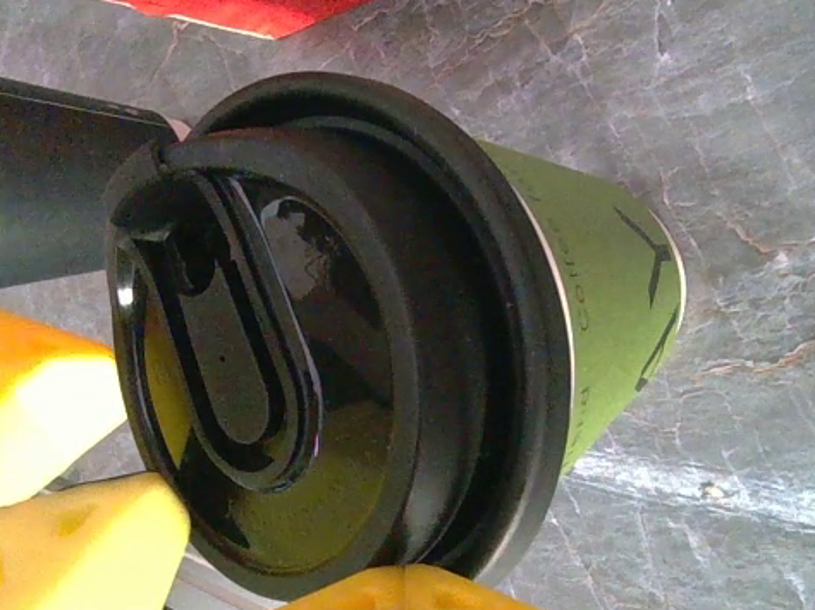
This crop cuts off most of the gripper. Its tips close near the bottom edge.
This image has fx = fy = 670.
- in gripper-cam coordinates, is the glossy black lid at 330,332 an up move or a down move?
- Go up to aim at the glossy black lid at 330,332.
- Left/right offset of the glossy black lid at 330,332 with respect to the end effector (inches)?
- Just about 0.4 inches to the left.
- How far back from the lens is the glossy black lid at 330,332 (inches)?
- 3.7 inches from the camera.
